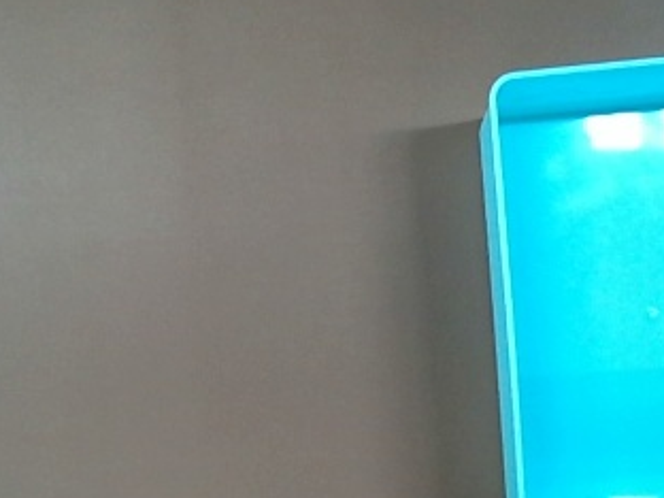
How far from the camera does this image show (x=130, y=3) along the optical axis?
585 mm

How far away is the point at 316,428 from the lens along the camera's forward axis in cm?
58.5

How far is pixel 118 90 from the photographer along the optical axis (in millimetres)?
586

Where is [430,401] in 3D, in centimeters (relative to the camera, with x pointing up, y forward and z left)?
(-10.9, 58.3, -7.0)

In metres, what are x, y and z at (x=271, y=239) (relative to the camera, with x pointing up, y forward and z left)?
(0.006, 0.585, 0.043)

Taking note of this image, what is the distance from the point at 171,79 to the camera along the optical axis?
58.5 cm

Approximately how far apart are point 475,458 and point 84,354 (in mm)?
292

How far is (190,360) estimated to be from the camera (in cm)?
58.6

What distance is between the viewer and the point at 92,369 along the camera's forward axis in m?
0.59

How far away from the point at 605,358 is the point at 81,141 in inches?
15.80

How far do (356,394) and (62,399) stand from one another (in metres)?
0.21

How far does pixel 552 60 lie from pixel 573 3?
41 millimetres

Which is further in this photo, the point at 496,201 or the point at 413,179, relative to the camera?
the point at 413,179

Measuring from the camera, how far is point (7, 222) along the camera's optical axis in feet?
1.93

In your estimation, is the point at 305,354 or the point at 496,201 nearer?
the point at 496,201

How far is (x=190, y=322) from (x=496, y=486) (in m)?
0.25

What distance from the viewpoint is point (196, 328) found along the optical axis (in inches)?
23.07

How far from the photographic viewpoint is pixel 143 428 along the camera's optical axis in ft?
1.93

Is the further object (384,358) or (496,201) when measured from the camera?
(384,358)

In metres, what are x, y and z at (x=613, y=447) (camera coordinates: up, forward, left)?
(-0.142, 0.584, -0.201)

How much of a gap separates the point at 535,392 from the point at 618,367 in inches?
2.38
